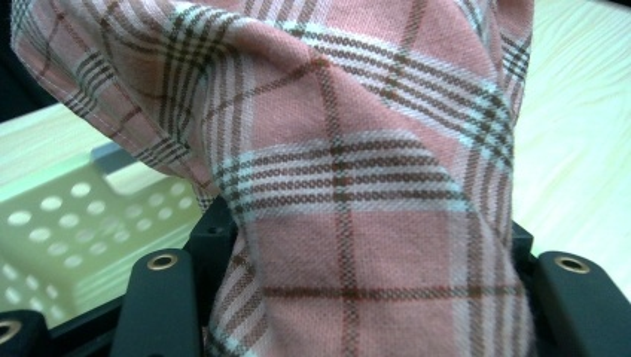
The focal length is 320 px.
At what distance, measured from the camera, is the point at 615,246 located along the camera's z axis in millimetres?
233

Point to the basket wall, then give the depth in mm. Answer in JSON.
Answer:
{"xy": [67, 229], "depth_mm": 190}

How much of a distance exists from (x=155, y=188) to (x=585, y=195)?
32.8 centimetres

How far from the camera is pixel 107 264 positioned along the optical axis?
21.7 cm

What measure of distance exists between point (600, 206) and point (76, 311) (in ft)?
1.263

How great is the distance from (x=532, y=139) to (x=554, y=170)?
0.039 m

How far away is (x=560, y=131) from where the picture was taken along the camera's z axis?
0.310 m

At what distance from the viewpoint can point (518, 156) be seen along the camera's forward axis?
28.9 cm

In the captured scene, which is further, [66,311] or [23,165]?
[23,165]

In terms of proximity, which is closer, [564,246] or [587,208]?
[564,246]

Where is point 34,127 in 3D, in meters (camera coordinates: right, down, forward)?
(-0.285, -0.053, 0.326)

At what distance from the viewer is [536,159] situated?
0.938 feet

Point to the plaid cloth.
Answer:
(357, 194)

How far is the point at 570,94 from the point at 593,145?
79 mm

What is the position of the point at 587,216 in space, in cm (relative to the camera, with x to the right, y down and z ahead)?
(21.1, 2.9, 24.8)

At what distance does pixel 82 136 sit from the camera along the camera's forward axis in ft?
1.039

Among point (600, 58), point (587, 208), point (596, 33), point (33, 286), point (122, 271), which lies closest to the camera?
point (33, 286)

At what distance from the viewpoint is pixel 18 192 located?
0.166 meters

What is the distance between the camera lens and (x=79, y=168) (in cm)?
17.6
